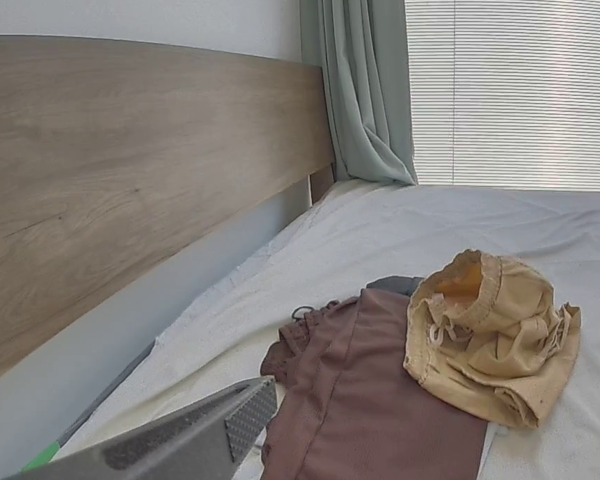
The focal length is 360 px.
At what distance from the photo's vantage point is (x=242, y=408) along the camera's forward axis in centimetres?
9.4

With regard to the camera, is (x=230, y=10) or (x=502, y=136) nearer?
(x=230, y=10)

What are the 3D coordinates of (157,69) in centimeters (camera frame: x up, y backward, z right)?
(30.6, -66.0, -28.7)

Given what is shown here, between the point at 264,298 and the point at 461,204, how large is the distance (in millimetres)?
748

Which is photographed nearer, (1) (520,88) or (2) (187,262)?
(2) (187,262)

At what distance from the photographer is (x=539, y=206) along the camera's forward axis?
39.65 inches

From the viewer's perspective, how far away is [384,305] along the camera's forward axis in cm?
54.6

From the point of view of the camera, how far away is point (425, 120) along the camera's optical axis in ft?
4.450

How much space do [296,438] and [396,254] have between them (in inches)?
21.29

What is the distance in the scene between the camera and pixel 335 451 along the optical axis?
0.344m

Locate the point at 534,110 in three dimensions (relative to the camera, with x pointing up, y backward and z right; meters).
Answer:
(0.530, -1.179, 0.920)

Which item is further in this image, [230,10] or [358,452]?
[230,10]

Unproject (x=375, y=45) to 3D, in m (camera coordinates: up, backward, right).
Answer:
(0.725, -1.219, 0.243)

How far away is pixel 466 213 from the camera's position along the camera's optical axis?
1021 millimetres

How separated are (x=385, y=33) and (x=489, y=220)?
2.632 ft

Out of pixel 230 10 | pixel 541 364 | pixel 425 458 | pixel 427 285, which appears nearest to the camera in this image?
pixel 425 458

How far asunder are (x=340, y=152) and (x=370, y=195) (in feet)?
0.912

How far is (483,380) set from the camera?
378 millimetres

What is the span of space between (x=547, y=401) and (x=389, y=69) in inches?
48.49

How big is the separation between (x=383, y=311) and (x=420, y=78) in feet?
3.721

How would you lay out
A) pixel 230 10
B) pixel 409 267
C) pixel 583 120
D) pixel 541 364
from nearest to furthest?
pixel 541 364, pixel 409 267, pixel 230 10, pixel 583 120

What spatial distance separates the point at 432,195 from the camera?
4.048 ft

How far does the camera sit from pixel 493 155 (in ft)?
4.289
